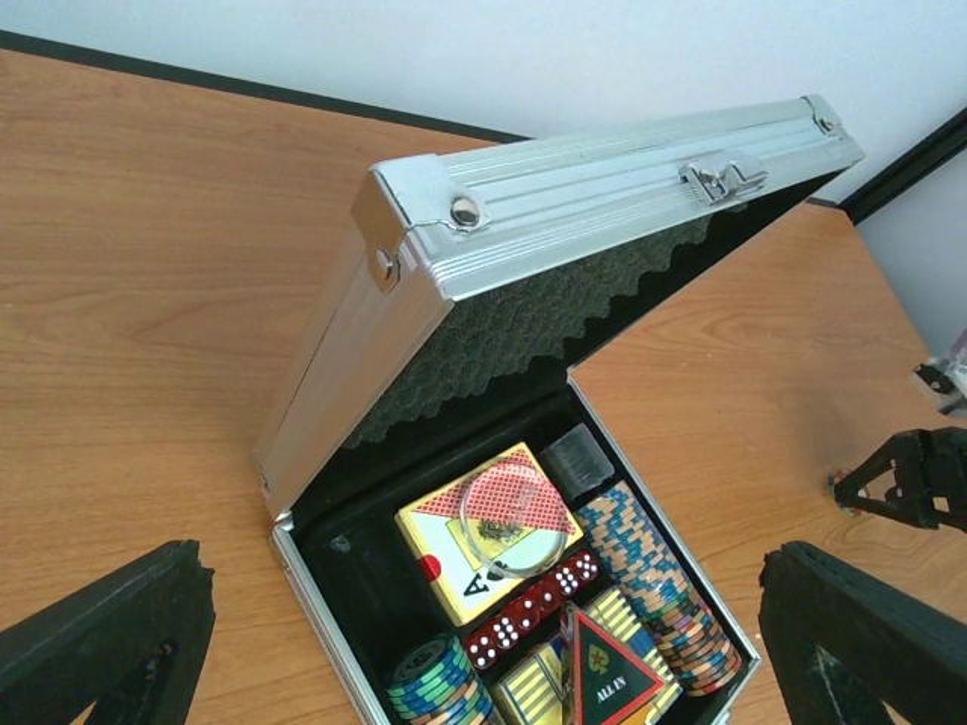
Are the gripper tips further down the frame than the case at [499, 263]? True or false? true
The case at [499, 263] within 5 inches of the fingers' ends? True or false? true
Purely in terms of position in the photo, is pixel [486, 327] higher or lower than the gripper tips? higher
